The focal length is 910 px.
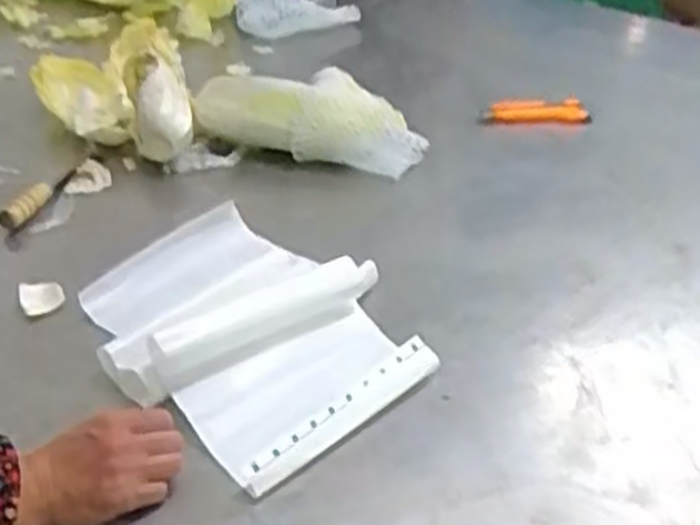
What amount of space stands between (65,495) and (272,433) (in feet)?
0.549

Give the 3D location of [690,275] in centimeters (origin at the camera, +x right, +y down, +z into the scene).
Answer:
(34.0, 1.3, 91.7)

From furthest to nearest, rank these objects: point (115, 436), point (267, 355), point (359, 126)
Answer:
point (359, 126) > point (267, 355) > point (115, 436)

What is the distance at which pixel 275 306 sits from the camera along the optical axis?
82.1 centimetres

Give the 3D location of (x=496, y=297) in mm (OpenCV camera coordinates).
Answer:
(150, 35, 933)

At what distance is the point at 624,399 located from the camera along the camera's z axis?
30.70 inches

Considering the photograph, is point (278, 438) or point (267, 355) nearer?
point (278, 438)

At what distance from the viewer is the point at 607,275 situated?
91.4 cm

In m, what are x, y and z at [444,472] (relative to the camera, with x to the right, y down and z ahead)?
(0.076, 0.168, 0.728)

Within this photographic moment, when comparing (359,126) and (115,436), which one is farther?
(359,126)

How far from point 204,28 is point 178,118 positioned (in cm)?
47.1

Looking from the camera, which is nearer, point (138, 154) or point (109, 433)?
point (109, 433)

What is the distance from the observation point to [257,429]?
0.753 meters

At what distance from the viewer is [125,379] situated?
2.630 feet

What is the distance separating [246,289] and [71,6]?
3.936 ft

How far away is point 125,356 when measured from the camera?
2.563 feet

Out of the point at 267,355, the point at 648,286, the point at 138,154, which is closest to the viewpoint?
the point at 267,355

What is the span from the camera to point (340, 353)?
2.652 ft

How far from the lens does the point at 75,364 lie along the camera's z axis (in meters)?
0.852

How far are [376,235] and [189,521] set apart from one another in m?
0.448

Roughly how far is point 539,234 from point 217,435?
0.429 m

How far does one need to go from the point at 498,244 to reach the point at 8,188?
60.6 centimetres

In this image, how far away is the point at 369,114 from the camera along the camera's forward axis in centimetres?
107.2
